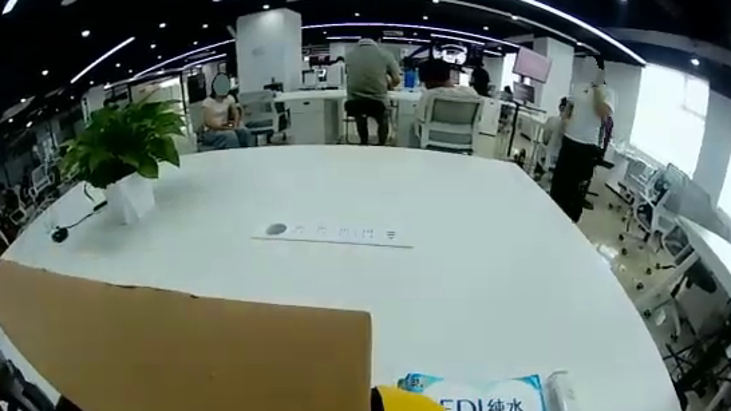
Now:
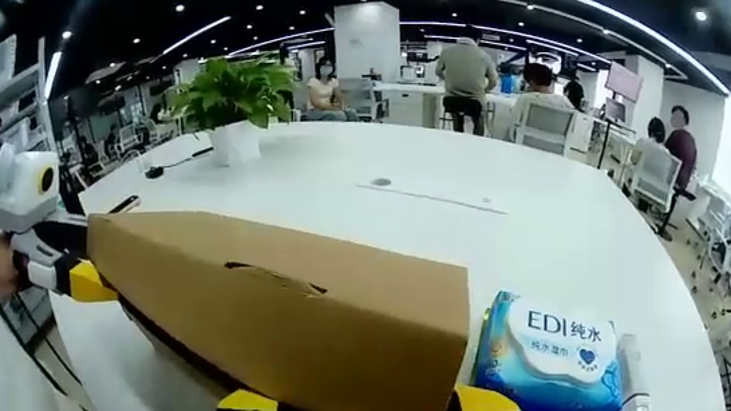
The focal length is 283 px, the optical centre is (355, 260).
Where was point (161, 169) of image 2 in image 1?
[65, 230]
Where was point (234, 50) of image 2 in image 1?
[139, 71]
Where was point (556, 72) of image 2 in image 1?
[461, 63]
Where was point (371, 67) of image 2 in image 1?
[272, 76]
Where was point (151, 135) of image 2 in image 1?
[62, 174]
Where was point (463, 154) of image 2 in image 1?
[366, 173]
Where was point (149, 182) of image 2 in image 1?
[55, 247]
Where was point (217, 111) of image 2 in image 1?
[105, 168]
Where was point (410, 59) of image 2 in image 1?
[312, 63]
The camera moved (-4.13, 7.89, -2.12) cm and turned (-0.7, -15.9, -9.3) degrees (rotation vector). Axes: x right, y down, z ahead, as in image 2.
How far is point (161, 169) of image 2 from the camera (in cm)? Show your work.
Same point in image 1: (65, 230)
Lens distortion: too large to triangulate
Estimated depth: about 77.2 cm
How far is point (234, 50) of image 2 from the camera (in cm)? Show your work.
Same point in image 1: (139, 71)
Lens distortion: too large to triangulate
Estimated depth: about 477.1 cm
